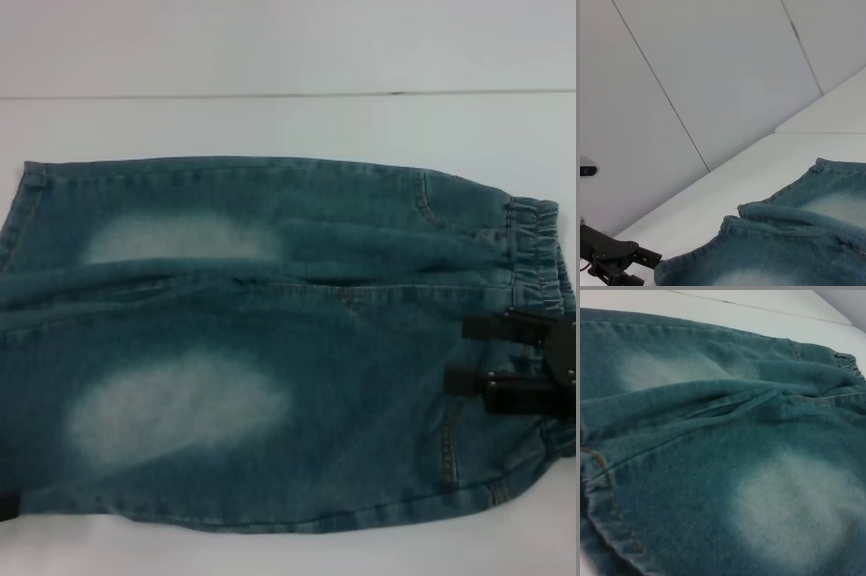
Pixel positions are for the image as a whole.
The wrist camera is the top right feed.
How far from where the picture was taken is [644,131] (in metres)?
0.869

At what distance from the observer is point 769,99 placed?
97.8 centimetres

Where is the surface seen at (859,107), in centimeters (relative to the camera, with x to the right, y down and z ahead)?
(30.1, -8.0, 81.2)

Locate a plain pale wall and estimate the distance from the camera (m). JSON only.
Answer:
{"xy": [699, 90], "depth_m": 0.907}

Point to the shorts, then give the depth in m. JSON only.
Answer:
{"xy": [817, 238], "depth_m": 0.407}

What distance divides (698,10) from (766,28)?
0.188 m

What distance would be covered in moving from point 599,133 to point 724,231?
1.402ft

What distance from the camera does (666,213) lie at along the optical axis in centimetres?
79.6

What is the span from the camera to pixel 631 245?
0.525 metres

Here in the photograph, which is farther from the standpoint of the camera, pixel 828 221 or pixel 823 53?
pixel 823 53

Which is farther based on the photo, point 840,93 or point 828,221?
point 840,93

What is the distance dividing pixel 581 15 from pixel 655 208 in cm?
47.5

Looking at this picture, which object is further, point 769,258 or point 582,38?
point 582,38

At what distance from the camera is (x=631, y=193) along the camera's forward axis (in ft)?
2.854

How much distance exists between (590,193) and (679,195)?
0.670 ft

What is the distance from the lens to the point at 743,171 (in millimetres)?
796

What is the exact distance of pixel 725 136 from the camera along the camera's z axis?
947 millimetres

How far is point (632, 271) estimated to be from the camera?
0.620 meters

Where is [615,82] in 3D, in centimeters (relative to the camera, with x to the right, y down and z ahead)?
(-24.9, -14.0, 83.3)
